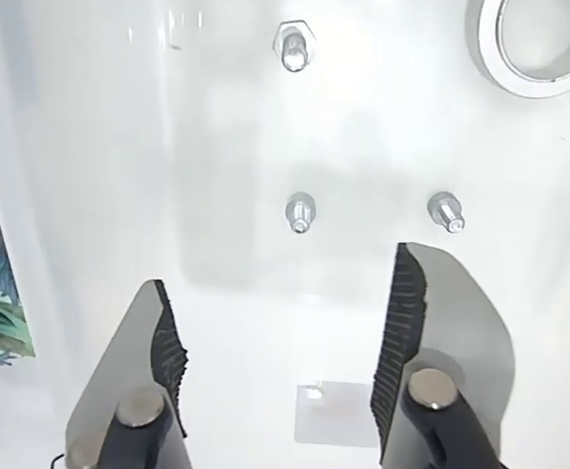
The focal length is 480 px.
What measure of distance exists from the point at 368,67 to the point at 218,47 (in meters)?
0.054

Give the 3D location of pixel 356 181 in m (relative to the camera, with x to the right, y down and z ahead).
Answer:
(0.027, -0.021, 0.198)

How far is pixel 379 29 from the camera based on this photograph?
17.3 centimetres

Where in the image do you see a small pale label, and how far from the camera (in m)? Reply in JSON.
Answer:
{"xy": [328, 411], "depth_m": 0.169}

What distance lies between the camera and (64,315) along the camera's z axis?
4.84 inches

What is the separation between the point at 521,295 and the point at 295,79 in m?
0.143

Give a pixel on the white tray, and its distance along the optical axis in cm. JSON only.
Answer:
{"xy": [56, 77], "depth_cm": 18.6}

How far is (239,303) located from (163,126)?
0.087 m

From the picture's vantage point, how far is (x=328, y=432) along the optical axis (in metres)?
0.162

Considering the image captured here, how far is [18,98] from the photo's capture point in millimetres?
101

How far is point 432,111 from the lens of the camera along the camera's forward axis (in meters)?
0.184

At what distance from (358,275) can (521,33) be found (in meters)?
0.116

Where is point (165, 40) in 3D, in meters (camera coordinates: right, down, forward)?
(-0.043, -0.068, 0.178)

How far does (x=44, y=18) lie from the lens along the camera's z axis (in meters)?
0.177

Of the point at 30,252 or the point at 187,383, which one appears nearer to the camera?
the point at 30,252

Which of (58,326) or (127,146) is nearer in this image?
(58,326)

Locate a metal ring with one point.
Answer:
(551, 15)

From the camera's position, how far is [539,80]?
0.538 ft

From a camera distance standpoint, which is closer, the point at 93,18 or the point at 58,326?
the point at 58,326

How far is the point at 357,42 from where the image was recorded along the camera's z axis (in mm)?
175
